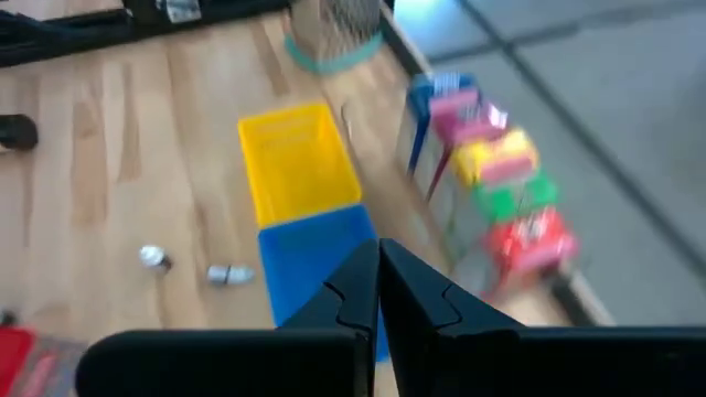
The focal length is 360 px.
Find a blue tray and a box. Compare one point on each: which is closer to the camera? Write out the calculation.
Blue tray: at (307, 246), depth: about 40.7 cm
Box: at (302, 180), depth: about 46.0 cm
Comparison: 40.7 < 46.0
Closer: blue tray
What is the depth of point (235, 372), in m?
0.035
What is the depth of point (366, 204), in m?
0.447
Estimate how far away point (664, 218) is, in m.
1.413
